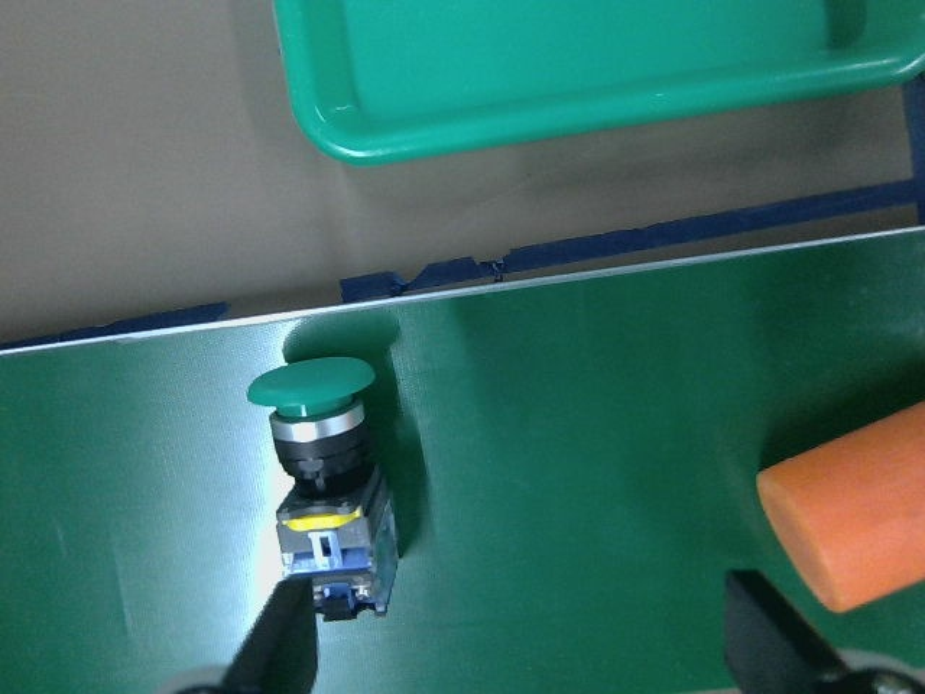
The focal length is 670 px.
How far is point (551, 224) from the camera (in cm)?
28.4
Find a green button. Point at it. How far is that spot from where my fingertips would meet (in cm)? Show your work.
Where the fingertips would meet: pixel (514, 589), depth ≈ 16.0 cm
Green button: pixel (315, 386), depth ≈ 20.5 cm
Ahead = object depth - fingertip depth = 20.5 - 16.0 = 4.5 cm
Right of the fingertips ≈ -5.7 cm
Down from the fingertips ≈ -4.6 cm
Straight-line distance = √(ahead² + right² + down²) = √(4.5² + (-5.7)² + (-4.6)²) = 8.6 cm
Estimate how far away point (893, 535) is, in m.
0.185
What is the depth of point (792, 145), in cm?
27.5
